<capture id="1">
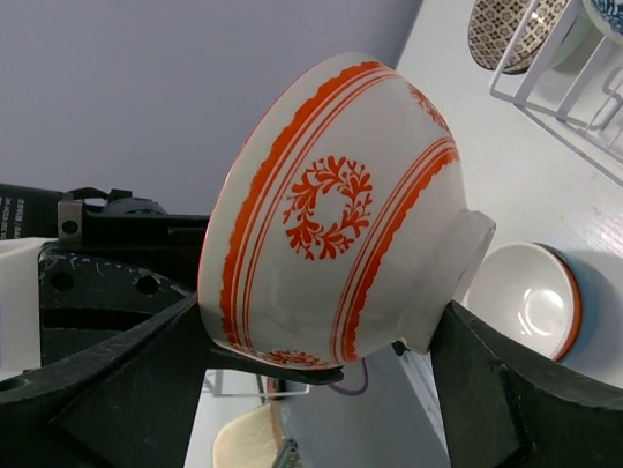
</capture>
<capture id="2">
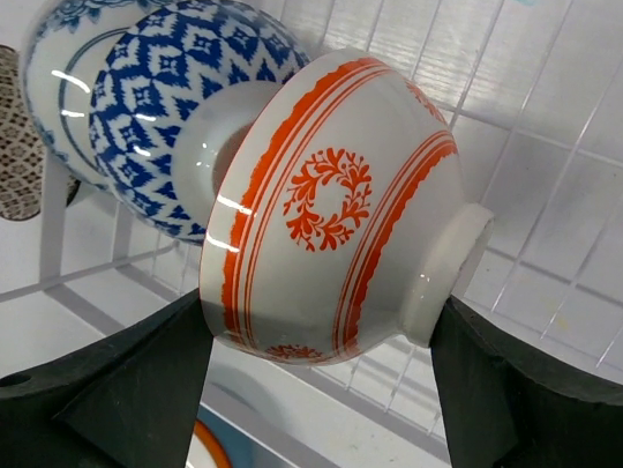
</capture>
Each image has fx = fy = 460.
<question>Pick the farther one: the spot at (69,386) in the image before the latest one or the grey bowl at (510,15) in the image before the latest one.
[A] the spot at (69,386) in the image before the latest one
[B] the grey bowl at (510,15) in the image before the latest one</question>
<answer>B</answer>
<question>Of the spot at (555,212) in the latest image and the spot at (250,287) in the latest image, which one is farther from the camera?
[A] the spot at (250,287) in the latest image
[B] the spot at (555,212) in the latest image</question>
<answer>B</answer>
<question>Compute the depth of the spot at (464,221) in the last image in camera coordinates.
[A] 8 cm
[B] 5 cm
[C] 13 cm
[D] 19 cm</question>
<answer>C</answer>
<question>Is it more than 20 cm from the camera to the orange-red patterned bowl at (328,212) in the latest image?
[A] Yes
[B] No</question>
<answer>B</answer>
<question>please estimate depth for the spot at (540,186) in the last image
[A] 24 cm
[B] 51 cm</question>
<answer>A</answer>
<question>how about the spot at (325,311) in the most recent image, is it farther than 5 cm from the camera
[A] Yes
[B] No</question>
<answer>A</answer>
